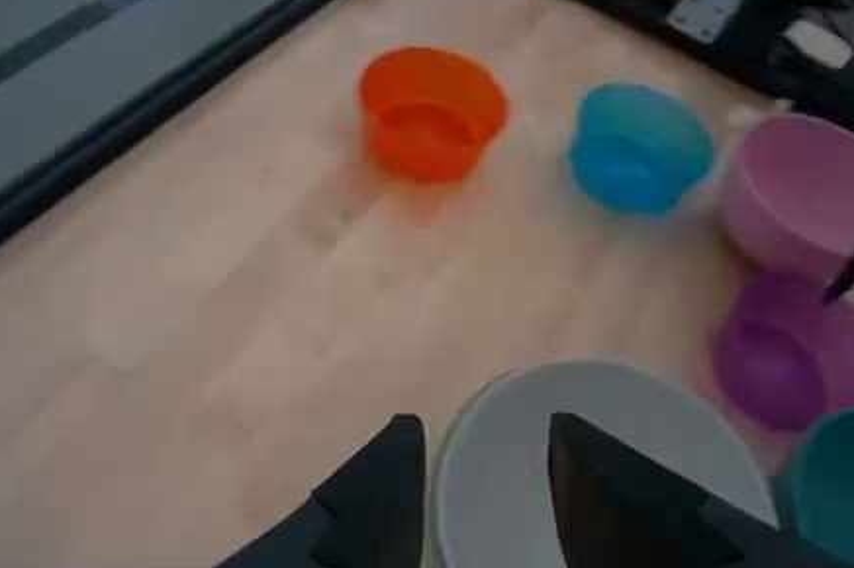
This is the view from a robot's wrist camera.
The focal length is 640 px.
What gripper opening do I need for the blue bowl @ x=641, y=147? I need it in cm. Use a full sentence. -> To grasp the blue bowl @ x=641, y=147, the gripper must open about 11.4 centimeters.
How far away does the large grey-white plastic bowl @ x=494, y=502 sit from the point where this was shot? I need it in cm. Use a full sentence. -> Seen from the camera, the large grey-white plastic bowl @ x=494, y=502 lies at a depth of 34.8 centimeters.
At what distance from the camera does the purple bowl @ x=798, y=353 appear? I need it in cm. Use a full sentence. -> The purple bowl @ x=798, y=353 has a depth from the camera of 48.3 centimeters.
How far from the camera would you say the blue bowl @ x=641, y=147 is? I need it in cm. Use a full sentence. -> Looking through the camera, the blue bowl @ x=641, y=147 is about 53.5 centimeters away.
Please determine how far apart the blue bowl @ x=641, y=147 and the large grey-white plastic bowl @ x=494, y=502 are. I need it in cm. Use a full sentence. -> In the real scene, the blue bowl @ x=641, y=147 and the large grey-white plastic bowl @ x=494, y=502 are separated by 34.3 centimeters, point to point.
